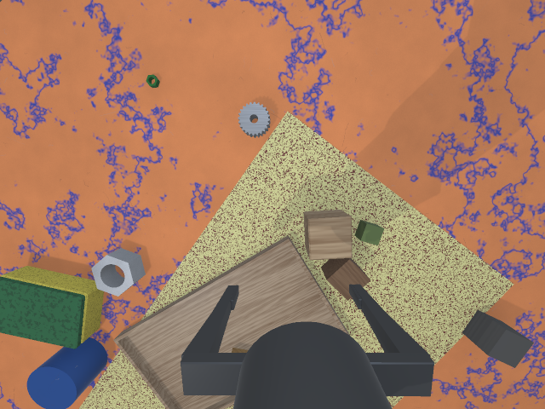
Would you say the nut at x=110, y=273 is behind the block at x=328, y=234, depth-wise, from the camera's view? Yes.
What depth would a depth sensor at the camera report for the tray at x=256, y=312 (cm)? It's about 24.2 cm away.
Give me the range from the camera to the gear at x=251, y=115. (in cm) Depth: 20.2 cm.
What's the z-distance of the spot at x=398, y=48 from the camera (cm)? Around 20.3 cm.
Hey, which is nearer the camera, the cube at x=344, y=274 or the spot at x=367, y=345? The cube at x=344, y=274 is the nearer one.
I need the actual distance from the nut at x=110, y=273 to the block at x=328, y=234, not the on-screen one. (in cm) I get 22.8 cm.
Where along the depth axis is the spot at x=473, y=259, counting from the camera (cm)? Looks like 22.9 cm.
